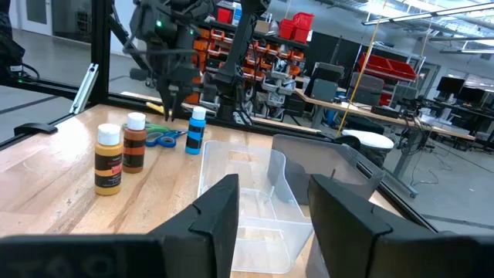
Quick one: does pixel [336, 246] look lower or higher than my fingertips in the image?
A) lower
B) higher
A) lower
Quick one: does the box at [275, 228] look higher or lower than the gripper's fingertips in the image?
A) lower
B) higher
A) lower
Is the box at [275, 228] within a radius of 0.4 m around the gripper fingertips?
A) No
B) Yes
B) Yes
